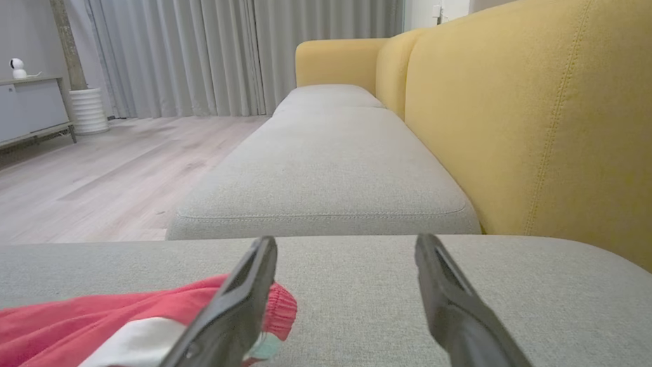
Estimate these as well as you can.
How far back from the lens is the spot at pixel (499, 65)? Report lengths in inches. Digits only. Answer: 24
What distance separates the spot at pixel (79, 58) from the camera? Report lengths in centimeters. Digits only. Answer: 325
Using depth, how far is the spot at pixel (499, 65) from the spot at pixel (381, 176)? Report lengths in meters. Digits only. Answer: 0.28
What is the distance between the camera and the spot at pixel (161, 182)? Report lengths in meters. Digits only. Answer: 1.80
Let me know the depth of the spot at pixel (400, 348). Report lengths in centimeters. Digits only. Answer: 23
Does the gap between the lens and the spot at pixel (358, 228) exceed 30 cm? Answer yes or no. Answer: yes
